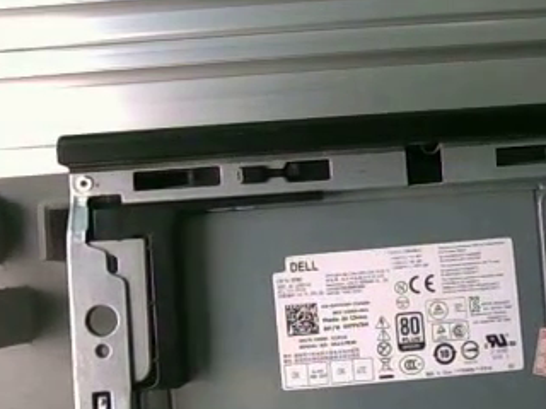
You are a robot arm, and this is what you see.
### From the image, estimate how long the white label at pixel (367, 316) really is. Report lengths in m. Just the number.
0.077

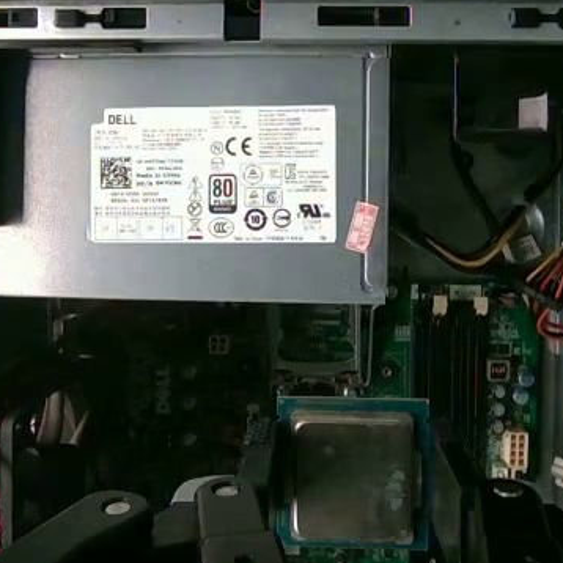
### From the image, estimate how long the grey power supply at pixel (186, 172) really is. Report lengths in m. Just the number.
0.115

